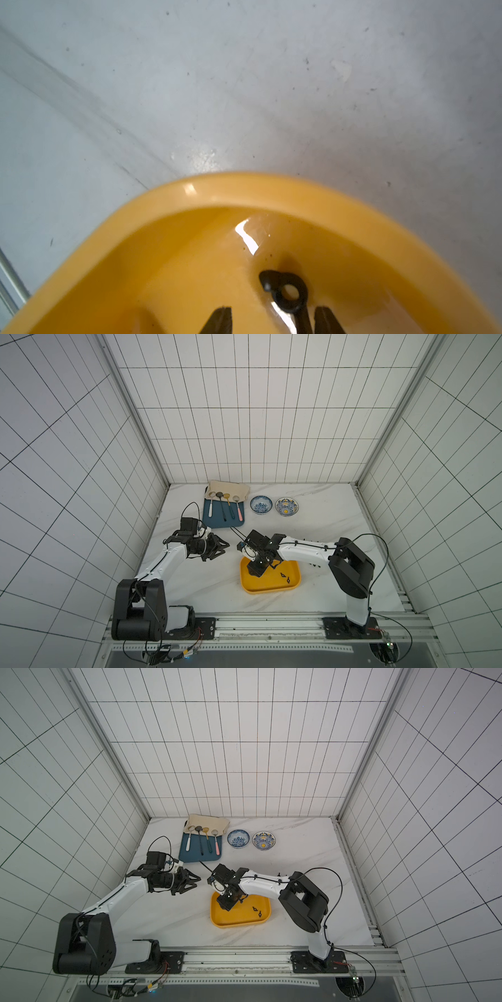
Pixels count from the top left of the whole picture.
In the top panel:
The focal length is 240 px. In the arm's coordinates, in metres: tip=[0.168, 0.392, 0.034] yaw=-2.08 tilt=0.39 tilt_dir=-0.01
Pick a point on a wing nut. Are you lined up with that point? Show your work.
Wing nut: pixel (287, 297)
Spot straight below the gripper: (281, 303)
Error right in the picture ~ 0.003 m
Error up in the picture ~ 0.001 m
Picture right, in the arm's axes = (cos(yaw), sin(yaw)) = (cos(-2.08), sin(-2.08)) = (-0.487, -0.873)
Picture up, in the arm's axes = (-sin(yaw), cos(yaw)) = (0.873, -0.487)
Move = error right * picture right + error up * picture up = 0.003 * (-0.487, -0.873) + 0.001 * (0.873, -0.487) = (-0.001, -0.003) m
Target = tip + move = (0.168, 0.392) + (-0.001, -0.003) = (0.167, 0.389) m
Distance to move = sqrt((-0.001)**2 + (-0.003)**2) = 0.003 m
Lined up (within 0.02 m)? 0.003 < 0.02, so yes
